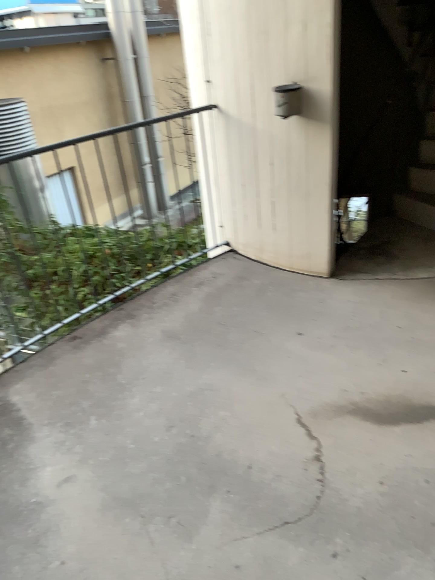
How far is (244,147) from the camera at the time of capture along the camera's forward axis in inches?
120

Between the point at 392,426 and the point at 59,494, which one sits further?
the point at 392,426

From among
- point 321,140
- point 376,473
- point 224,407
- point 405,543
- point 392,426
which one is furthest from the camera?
point 321,140

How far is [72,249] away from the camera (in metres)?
2.84

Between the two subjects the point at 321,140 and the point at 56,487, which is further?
the point at 321,140

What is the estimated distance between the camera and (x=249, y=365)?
2373 millimetres

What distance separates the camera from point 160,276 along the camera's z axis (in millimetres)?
3270

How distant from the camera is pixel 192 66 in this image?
10.5ft

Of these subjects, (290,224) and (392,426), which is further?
(290,224)

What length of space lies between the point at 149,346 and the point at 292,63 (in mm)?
1708

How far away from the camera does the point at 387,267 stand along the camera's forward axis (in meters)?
3.15

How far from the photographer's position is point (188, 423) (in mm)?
2053

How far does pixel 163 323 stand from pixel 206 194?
115cm

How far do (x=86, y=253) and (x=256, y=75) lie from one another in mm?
1435

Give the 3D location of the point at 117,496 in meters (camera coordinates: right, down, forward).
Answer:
(-0.36, 0.77, 1.75)

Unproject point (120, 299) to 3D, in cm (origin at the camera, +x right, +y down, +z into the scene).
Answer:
(-61, 10, 307)

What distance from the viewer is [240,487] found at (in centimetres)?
175

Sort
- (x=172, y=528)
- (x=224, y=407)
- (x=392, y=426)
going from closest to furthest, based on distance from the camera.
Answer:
(x=172, y=528)
(x=392, y=426)
(x=224, y=407)

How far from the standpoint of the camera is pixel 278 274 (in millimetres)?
3189

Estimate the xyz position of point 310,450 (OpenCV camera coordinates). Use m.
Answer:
(0.36, 0.64, 1.86)

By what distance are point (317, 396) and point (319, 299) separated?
0.86 metres

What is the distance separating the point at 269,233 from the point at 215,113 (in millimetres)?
858

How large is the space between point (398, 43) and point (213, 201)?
206cm
